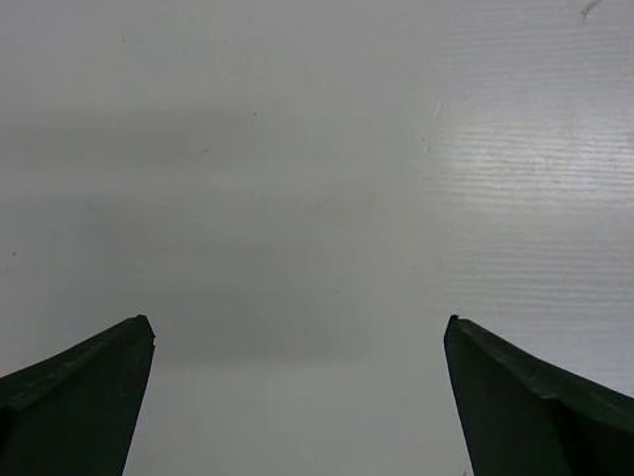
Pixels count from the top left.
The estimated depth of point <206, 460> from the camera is 0.31 m.
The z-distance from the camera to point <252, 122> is 0.28 m.
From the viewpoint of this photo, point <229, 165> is 0.28 m away.
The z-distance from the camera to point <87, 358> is 0.11 m.
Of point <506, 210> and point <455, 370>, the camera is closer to point <455, 370>.
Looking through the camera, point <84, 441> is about 0.11 m away.
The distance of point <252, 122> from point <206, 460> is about 0.20 m.
